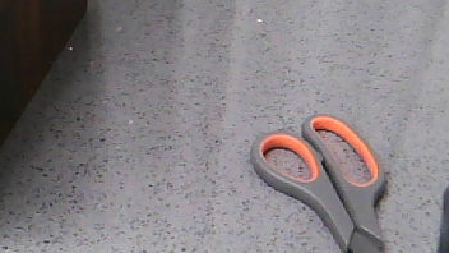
The TCP must translate sideways to align with the scissors at pixel (x=337, y=194), by 7 cm right.
In camera coordinates, the scissors at pixel (x=337, y=194) has a depth of 36 cm.
